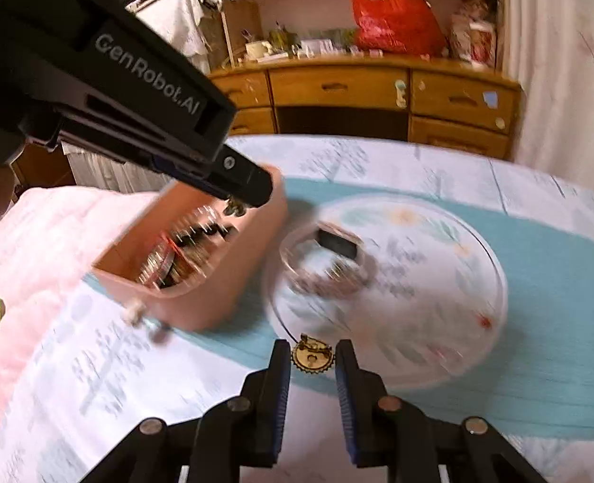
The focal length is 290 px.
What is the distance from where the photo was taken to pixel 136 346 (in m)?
0.203

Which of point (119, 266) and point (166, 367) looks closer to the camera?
point (166, 367)

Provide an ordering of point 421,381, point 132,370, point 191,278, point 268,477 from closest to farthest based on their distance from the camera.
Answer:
point 268,477
point 421,381
point 132,370
point 191,278

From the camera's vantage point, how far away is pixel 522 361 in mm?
142

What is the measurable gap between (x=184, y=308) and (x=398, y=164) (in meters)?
0.301

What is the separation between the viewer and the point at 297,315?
20.5cm

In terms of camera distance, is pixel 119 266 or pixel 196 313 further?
pixel 119 266

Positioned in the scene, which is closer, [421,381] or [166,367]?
[421,381]

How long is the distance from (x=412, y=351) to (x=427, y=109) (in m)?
0.850

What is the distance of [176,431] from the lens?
6.2cm

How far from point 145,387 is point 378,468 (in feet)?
0.555

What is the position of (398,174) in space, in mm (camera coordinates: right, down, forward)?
(122, -83, 330)

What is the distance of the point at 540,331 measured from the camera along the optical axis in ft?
0.504

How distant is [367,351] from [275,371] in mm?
105

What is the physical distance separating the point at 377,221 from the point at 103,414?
0.295 meters

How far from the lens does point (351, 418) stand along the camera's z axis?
0.067 meters

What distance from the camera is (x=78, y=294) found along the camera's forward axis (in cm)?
26.4

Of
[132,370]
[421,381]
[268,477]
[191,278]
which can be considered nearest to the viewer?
[268,477]

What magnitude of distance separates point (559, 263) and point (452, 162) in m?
0.200

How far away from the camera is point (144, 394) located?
0.556 ft

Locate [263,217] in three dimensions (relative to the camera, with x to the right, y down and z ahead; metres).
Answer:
(-0.028, -0.021, 0.247)

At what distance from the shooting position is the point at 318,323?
198 mm

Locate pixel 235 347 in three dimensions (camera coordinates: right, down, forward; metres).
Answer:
(-0.044, 0.074, 0.193)
